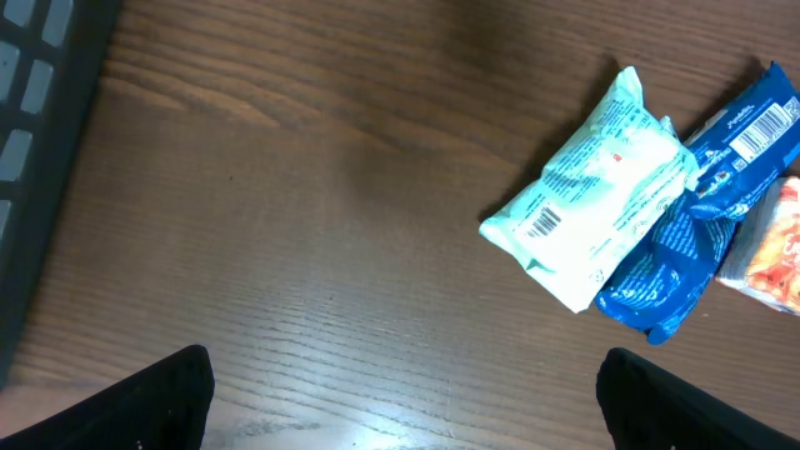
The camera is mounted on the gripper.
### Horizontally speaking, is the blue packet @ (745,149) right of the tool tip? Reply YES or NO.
YES

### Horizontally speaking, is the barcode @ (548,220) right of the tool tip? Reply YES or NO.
YES

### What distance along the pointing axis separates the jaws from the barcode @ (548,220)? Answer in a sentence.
Ignoring sideways offset, the barcode @ (548,220) is ahead of the fingertips along the gripper's axis by 0.146 meters.

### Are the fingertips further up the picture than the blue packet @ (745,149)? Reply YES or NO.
NO.

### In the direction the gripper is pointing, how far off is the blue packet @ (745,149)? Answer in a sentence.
To be level with the blue packet @ (745,149), the gripper must still advance 0.165 meters.

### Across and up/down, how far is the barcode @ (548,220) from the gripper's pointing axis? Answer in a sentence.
To center the barcode @ (548,220) on the tool axis, the gripper moves 0.086 meters right and 0.031 meters down.

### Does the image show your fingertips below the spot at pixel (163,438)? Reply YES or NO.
NO.

